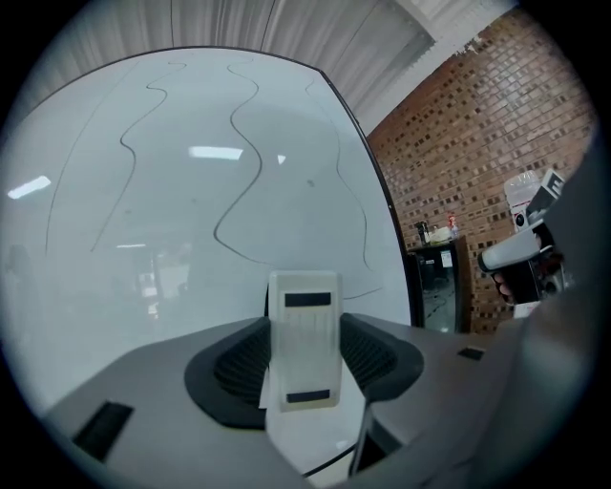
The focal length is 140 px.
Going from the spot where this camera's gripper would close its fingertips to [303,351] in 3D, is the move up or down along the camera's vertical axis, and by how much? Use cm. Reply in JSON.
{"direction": "down", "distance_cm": 2.3}

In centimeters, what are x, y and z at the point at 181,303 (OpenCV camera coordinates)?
(-9.6, 4.8, 8.7)

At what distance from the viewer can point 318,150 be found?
0.604 ft

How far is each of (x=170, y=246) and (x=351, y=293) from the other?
0.607 feet

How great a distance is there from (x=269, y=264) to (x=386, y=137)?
198.5 centimetres

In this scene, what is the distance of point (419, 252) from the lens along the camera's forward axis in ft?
2.93

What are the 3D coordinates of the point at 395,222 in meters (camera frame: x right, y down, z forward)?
(0.161, -0.035, 0.231)

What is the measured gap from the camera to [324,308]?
0.09 m

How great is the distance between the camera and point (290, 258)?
0.443 ft

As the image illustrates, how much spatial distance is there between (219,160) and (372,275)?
0.740ft

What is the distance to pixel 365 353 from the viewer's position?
64 mm

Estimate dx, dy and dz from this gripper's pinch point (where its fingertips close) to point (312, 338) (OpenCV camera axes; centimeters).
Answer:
(-0.3, 1.3, -2.2)

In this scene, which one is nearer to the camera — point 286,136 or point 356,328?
point 356,328

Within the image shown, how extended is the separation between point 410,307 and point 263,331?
0.26m

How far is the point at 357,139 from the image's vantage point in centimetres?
24.4

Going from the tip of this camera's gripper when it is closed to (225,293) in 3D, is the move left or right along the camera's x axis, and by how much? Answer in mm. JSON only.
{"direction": "left", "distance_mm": 72}

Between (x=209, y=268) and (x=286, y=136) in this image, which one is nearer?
(x=209, y=268)

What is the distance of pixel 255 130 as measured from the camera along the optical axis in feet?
0.48

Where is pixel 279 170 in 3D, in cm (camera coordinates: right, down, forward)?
(-2.9, -7.9, 14.9)

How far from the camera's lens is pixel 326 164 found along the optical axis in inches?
7.28

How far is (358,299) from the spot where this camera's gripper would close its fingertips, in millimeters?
78

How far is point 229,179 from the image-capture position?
12.3 centimetres

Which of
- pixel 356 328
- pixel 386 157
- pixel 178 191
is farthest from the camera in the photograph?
pixel 386 157

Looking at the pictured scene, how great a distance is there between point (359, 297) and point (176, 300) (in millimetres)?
185

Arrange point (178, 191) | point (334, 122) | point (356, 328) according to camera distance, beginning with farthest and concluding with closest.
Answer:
point (334, 122) > point (178, 191) > point (356, 328)

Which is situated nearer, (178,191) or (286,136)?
(178,191)

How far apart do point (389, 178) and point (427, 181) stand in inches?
18.15
